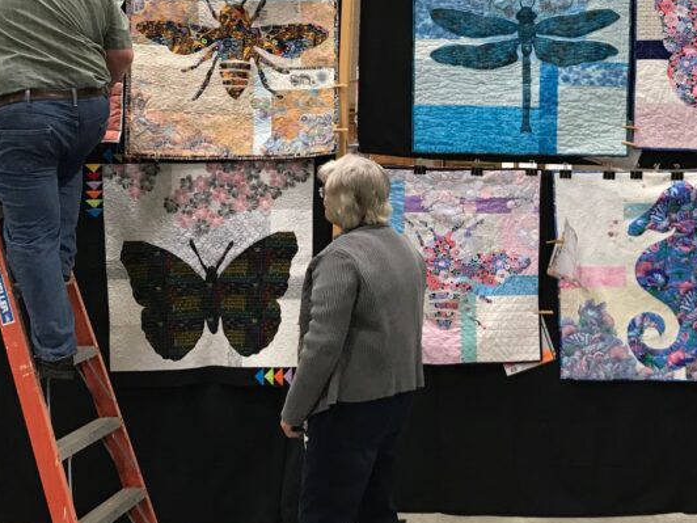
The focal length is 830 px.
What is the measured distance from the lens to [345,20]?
2893 mm

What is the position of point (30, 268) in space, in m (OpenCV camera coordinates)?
(-0.91, 0.01, 2.61)

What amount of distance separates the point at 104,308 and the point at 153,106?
2.47 ft

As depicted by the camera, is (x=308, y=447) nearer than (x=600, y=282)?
Yes

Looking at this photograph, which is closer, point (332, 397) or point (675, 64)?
point (332, 397)

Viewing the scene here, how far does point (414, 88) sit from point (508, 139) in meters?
0.38

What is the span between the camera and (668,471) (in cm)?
297

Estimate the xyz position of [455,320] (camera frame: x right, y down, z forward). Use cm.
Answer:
(38, 21, 297)

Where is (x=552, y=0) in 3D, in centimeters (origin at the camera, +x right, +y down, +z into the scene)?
(72, -93, 284)

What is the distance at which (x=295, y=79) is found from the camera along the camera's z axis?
298cm

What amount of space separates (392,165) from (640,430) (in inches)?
52.0

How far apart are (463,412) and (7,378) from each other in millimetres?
1637

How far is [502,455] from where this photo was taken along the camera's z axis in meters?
3.05

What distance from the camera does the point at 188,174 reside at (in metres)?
3.08

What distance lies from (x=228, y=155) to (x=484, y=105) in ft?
3.03

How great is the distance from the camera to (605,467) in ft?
9.83

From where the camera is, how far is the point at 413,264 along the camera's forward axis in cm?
216

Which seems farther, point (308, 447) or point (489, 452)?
point (489, 452)

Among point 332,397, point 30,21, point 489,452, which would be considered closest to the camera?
point 332,397

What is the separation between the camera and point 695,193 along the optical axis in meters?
2.84

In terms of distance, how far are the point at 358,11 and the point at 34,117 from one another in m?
1.12

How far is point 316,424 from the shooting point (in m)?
2.15

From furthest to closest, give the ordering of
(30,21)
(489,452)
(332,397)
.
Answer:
1. (489,452)
2. (30,21)
3. (332,397)
